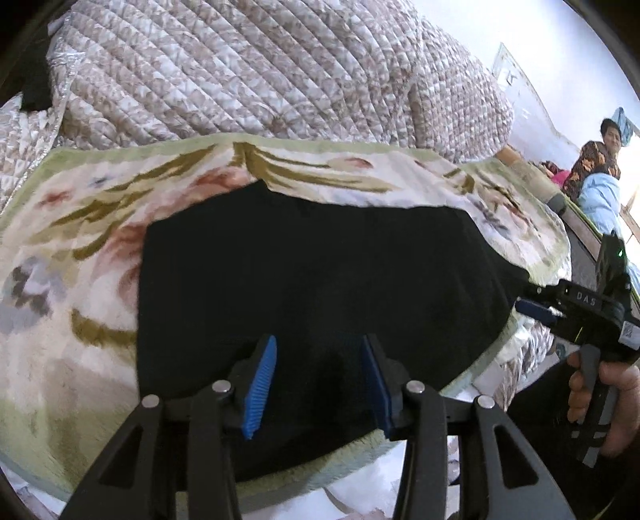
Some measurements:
how far the point at (318, 334) from the quilted bedspread @ (260, 72)
(in inches) Answer: The distance is about 19.2 inches.
is the point at (426, 307) more distant from the lens than the quilted bedspread @ (260, 72)
Return a boolean. Answer: false
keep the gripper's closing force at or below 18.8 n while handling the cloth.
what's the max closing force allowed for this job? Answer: 18.8 n
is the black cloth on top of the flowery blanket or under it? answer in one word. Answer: on
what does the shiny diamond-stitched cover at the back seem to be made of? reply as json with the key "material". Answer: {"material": "quilted fabric"}
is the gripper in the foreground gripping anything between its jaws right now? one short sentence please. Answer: no, its jaws are open with nothing gripped between them.
